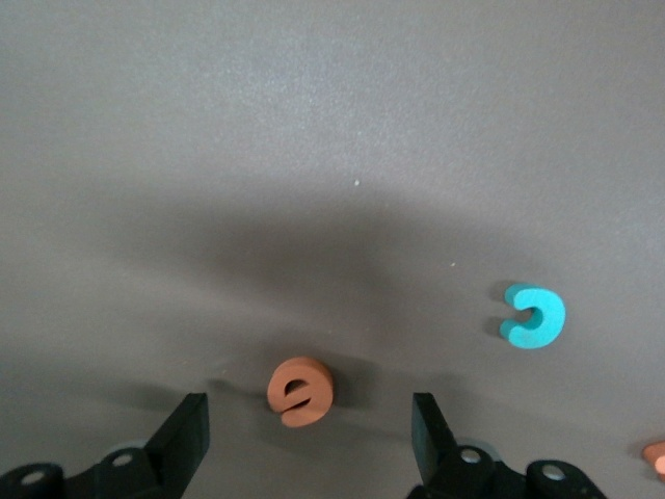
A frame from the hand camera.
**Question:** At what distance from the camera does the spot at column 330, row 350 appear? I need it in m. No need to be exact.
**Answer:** 0.16 metres.

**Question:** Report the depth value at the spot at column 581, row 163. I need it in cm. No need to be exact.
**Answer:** 15 centimetres.

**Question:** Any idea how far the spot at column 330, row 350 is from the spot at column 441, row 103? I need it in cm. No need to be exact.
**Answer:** 10 centimetres.

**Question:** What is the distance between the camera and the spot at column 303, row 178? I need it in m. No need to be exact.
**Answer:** 0.15 metres.

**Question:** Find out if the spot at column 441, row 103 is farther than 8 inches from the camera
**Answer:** Nope.

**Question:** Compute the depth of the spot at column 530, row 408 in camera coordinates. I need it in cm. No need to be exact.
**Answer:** 17 centimetres.

